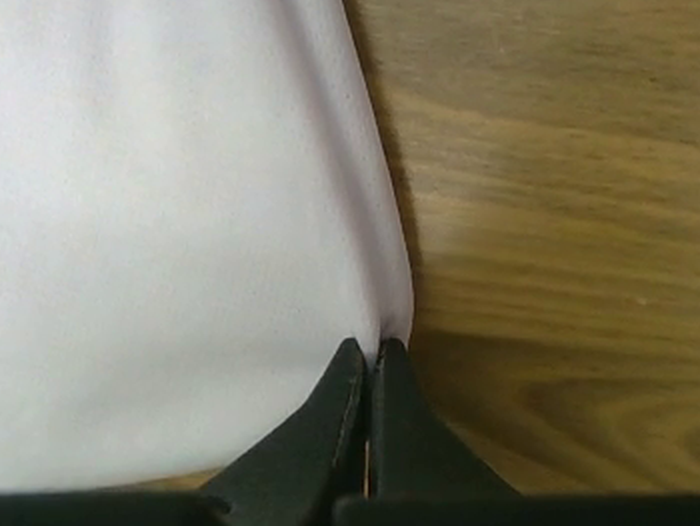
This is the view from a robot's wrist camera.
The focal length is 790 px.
- Is the point at [671, 397] farther from the camera than the point at [123, 401], or is it the other way around?
- The point at [123, 401].
- Which of these two is further from the camera: the point at [473, 345], the point at [677, 113]?
- The point at [473, 345].
- Quick one: depth of the point at [129, 455]?
- 173 millimeters.
- In three-dimensional space, how far apart are the point at [325, 407] and the point at [671, 397]?
- 65 millimeters.
- Can you estimate how far the point at [129, 455] is from the point at [123, 401]?
- 13 millimeters.
- Does the point at [325, 407] lie beyond 240 millimeters of the camera?
- No.
